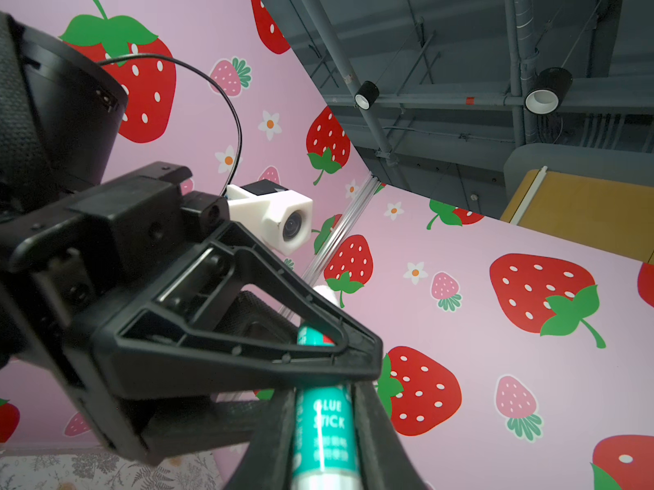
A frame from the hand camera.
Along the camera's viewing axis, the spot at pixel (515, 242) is 62 cm out.
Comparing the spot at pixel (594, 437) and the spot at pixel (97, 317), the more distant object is the spot at pixel (594, 437).
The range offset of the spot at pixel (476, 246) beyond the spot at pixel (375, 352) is 56 cm.
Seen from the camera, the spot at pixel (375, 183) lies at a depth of 90 cm.
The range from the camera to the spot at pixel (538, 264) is 58 cm.
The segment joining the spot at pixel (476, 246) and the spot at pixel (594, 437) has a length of 36 cm.
